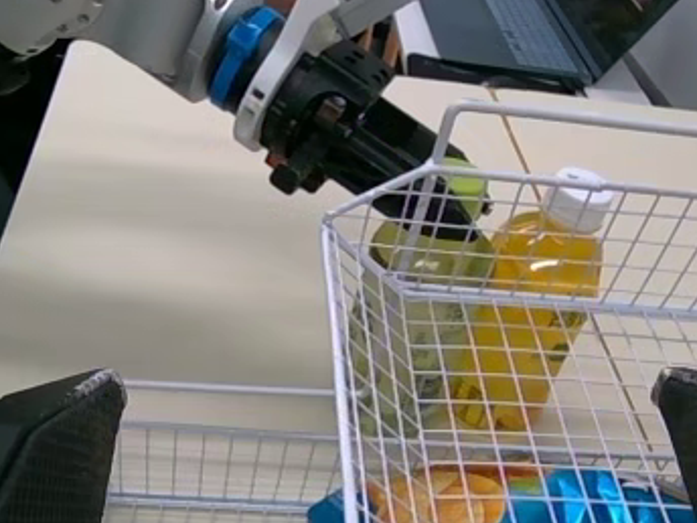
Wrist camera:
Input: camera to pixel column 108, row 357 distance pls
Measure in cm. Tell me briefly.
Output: Maybe 42cm.
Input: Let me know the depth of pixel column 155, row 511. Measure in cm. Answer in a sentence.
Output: I'd say 36cm.
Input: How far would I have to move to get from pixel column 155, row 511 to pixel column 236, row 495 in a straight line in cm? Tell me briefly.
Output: Estimated: 4cm.
